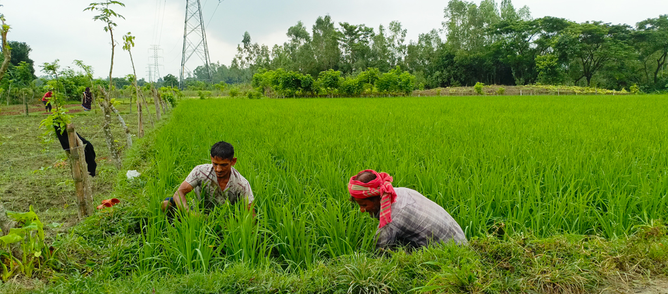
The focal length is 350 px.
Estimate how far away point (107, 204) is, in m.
2.993
